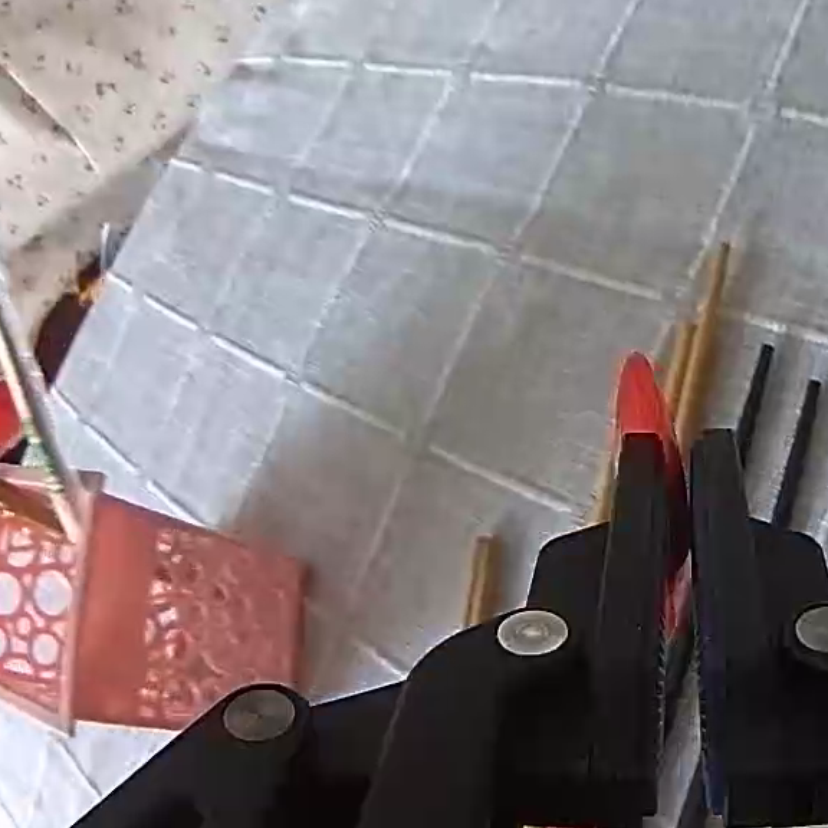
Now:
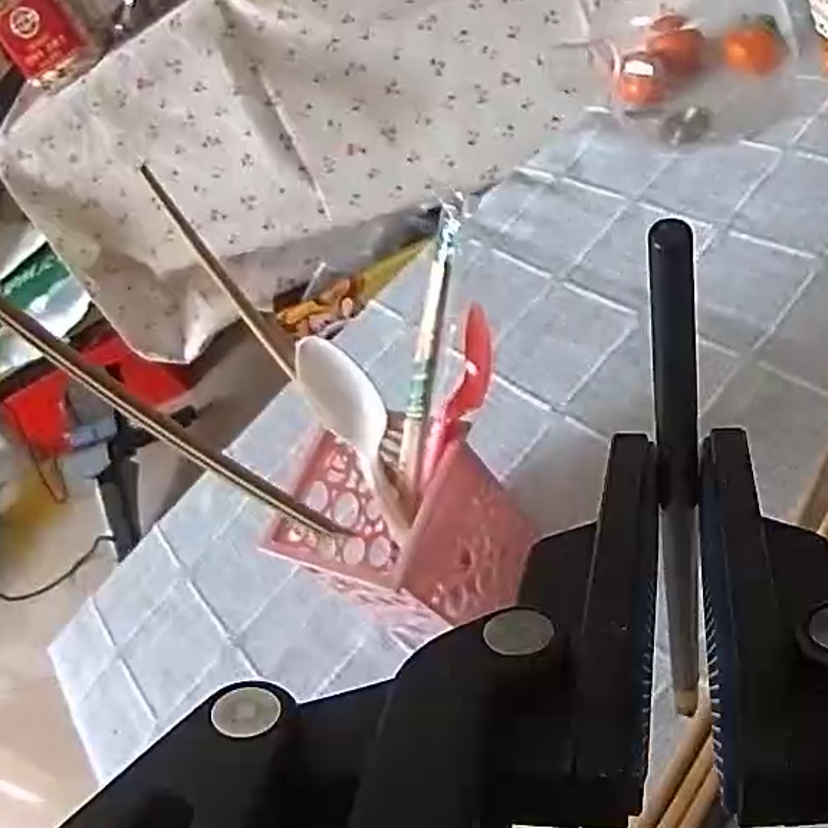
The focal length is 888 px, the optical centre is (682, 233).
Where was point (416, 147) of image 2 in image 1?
[166, 64]
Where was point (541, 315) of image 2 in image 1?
[264, 248]
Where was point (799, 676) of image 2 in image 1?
on the gripper
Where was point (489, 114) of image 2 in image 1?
[236, 1]
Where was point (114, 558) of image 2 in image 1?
hidden
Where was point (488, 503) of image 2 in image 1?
[182, 559]
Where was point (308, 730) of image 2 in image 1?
on the gripper
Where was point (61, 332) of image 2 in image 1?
out of view
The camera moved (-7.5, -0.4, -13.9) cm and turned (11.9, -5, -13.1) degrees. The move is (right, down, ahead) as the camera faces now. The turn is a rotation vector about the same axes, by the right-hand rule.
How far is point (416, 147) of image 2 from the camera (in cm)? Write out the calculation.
Same point in image 1: (166, 64)
Lens distortion: too large to triangulate
Depth by eye ≈ 78.4 cm
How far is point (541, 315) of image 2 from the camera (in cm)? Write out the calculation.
Same point in image 1: (264, 248)
Lens distortion: too large to triangulate
Depth by eye ≈ 50.7 cm
